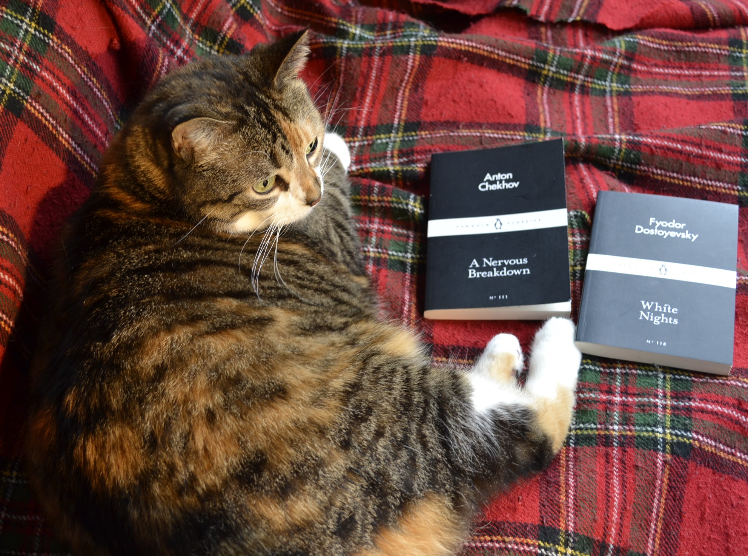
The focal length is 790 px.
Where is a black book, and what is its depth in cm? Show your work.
Pixel: (660, 282)
Endpoints: (656, 195), (666, 365)
Span in pixels = √((666 − 656)² + (365 − 195)²) = 170 px
Actual span ≈ 12.6 cm
Depth = focal length × actual span ÷ span in pixels = 790 × 12.6 ÷ 170 = 58.6 cm
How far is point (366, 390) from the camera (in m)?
0.505
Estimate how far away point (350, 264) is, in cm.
61.1
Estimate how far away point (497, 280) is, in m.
0.608
